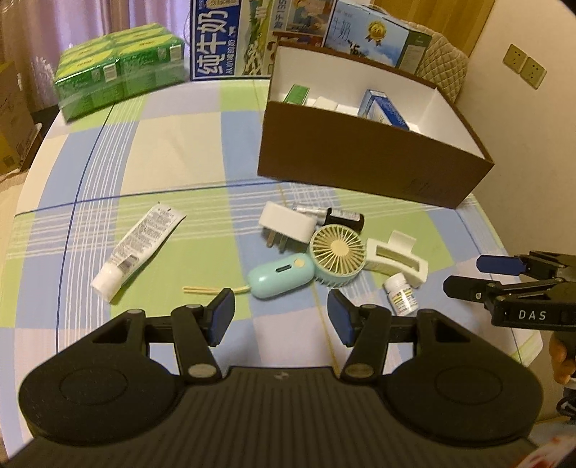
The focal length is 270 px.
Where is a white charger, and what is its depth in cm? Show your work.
Location: (284, 221)
Edge pixels: (258, 220), (310, 239)
Apparent size = √((310 - 258)² + (239 - 220)²) = 55 px
Real size ≈ 5.7 cm
Distance = focal length · real size / apparent size = 270 · 5.7 / 55 = 28.0 cm
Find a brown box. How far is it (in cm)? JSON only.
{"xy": [435, 163], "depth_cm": 31.5}
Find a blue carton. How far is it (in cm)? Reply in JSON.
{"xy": [359, 30], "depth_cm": 46.3}
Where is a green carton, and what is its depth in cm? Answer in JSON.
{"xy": [153, 62], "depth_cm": 39.1}
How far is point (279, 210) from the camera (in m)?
0.274
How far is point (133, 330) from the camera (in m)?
0.075
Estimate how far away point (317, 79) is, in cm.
46.0
